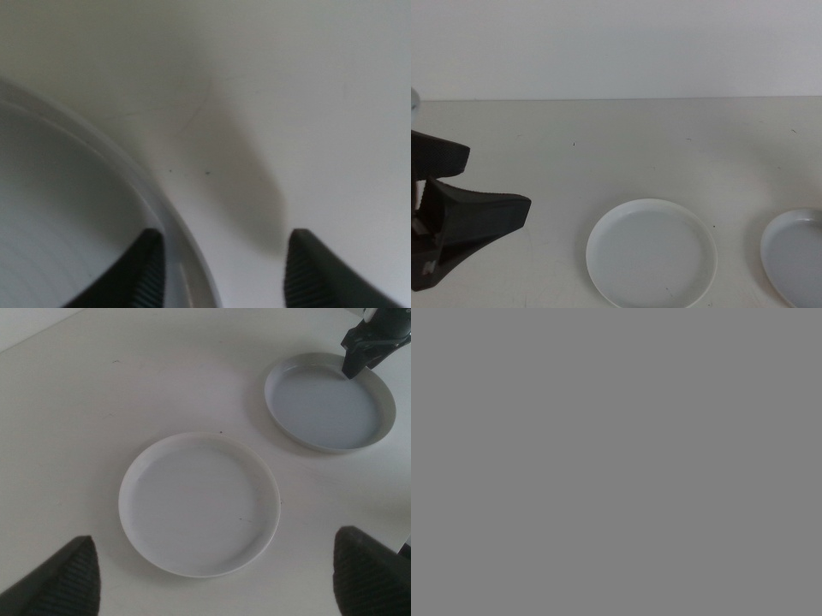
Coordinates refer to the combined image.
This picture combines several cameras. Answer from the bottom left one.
How far laterally do the gripper fingers have to travel to be aligned with the white bowl @ (200, 504)?

Left 0.01 meters

How far does the arm still need to advance before the fingertips are even with the white bowl @ (200, 504)?

Approximately 0.33 meters

